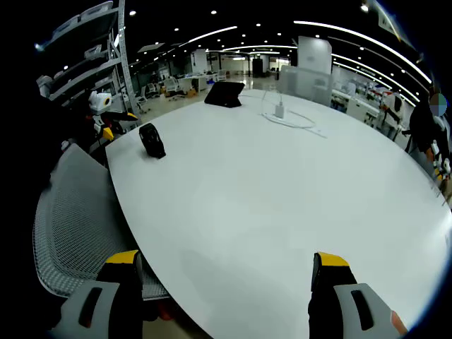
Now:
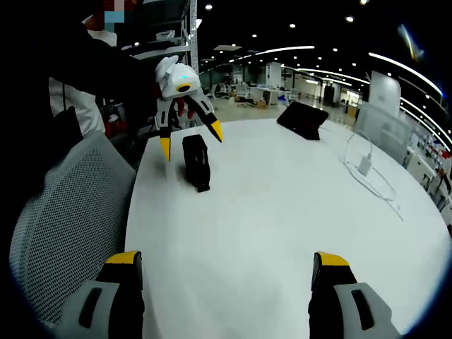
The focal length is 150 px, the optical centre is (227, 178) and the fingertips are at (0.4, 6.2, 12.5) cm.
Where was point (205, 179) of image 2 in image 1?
[160, 149]
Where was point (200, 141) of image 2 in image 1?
[151, 126]
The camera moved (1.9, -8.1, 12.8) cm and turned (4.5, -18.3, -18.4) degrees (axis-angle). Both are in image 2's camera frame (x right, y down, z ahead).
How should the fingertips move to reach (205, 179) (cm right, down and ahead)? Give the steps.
Match in image 1: (160, 149)
Lens distortion: too large to triangulate
Depth by eye ~ 29.7 cm
Right of the camera ~ -4.5 cm
Down from the camera ~ 0.1 cm
From the fingertips = (right, down, depth) - fingertips = (-4.5, 0.1, 29.7) - (0.4, 6.2, 12.5) = (-4.9, -6.1, 17.2) cm
Between the fingers? no
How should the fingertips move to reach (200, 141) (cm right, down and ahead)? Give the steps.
Match in image 1: (151, 126)
Lens distortion: too large to triangulate
Depth by eye ~ 30.1 cm
Right of the camera ~ -5.7 cm
Down from the camera ~ -7.7 cm
From the fingertips = (right, down, depth) - fingertips = (-5.7, -7.7, 30.1) - (0.4, 6.2, 12.5) = (-6.1, -13.9, 17.6) cm
Between the fingers? no
